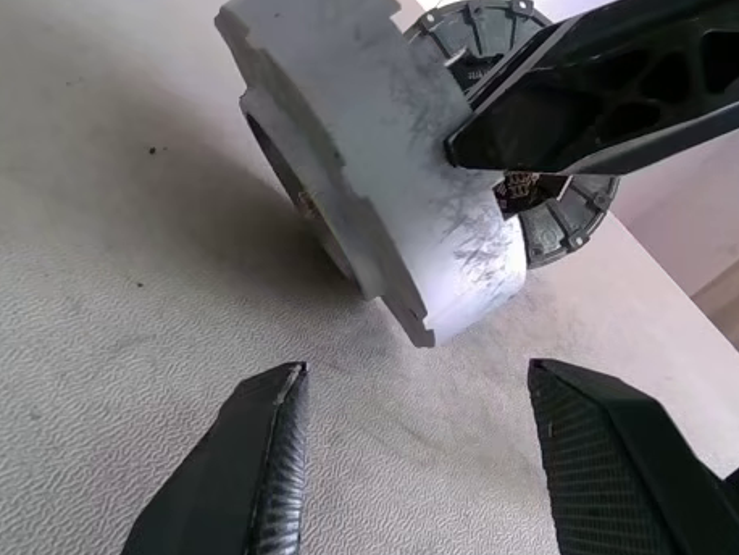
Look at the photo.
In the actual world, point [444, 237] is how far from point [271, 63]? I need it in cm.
approx. 5.1 centimeters

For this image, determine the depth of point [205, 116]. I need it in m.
approx. 0.211 meters

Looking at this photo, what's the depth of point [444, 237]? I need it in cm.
approx. 13.5 centimeters

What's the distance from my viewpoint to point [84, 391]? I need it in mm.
approx. 111 millimeters

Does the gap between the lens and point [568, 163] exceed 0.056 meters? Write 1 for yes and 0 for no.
1

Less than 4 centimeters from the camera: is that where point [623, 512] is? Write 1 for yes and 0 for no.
0

